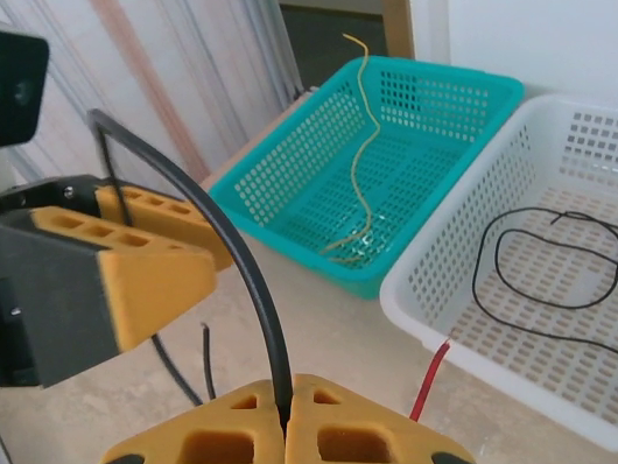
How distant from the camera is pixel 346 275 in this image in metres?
0.445

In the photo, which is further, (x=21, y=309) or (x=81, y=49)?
(x=81, y=49)

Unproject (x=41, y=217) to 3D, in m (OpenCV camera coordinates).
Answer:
(-0.093, -0.005, 0.153)

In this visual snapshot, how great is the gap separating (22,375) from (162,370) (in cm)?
41.6

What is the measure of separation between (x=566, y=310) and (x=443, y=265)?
127 mm

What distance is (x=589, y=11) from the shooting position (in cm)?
54.8

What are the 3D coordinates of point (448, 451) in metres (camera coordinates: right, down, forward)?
(0.019, 0.031, 0.065)

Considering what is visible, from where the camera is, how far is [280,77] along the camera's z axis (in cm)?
88.7

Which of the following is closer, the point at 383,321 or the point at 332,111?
the point at 383,321

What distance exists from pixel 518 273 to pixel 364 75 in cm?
36.8

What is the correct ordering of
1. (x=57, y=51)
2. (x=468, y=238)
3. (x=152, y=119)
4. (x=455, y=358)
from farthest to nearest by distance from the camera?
(x=152, y=119), (x=57, y=51), (x=468, y=238), (x=455, y=358)

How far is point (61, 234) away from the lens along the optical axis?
144mm

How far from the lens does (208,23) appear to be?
747 millimetres

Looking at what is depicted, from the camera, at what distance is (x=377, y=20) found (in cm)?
270.5

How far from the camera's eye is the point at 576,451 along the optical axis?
0.396m

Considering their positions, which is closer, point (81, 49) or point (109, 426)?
point (109, 426)

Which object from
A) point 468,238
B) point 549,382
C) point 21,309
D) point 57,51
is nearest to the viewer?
point 21,309

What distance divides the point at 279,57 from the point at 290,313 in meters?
0.520

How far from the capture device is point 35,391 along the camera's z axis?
57.8cm

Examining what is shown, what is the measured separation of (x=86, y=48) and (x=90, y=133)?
12.2cm

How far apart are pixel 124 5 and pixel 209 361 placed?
0.511 meters

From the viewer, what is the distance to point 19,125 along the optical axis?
0.171 m

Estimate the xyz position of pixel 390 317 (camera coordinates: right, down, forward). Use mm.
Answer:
(70, 75, 405)
